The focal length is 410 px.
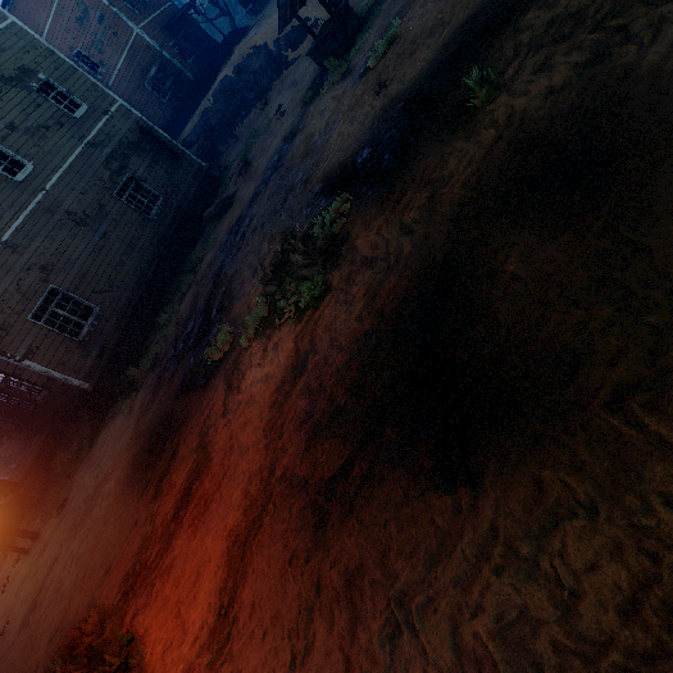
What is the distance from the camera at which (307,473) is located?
446 cm

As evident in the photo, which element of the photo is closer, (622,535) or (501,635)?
(622,535)

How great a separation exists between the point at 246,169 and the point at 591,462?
16592mm

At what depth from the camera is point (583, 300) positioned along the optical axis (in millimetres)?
2990

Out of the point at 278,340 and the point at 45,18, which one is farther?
the point at 45,18

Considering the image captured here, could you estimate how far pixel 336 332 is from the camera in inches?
214

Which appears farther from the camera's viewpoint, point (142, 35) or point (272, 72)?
point (142, 35)

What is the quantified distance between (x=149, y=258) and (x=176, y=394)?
8.79 meters

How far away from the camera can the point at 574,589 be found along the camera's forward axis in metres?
2.22

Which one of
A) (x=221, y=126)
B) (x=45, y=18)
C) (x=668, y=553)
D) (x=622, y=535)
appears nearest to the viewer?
(x=668, y=553)

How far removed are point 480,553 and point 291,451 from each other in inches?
104

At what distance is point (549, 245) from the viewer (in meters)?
3.47

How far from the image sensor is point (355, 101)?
952 cm

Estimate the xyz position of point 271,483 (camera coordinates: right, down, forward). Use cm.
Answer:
(-78, 176, 488)

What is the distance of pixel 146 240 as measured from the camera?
16340 millimetres

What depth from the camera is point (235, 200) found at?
15.3 m

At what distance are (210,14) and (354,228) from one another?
5433 centimetres

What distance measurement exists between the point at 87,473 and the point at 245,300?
25.4 ft

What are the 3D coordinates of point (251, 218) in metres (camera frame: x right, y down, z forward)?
(-2.46, -3.44, 12.07)

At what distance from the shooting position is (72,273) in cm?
1400

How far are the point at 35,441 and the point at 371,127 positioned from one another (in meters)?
18.2

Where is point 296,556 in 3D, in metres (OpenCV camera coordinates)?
(-0.39, 2.15, 3.98)

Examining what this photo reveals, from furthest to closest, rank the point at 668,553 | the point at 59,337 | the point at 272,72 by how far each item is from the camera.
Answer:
the point at 272,72
the point at 59,337
the point at 668,553
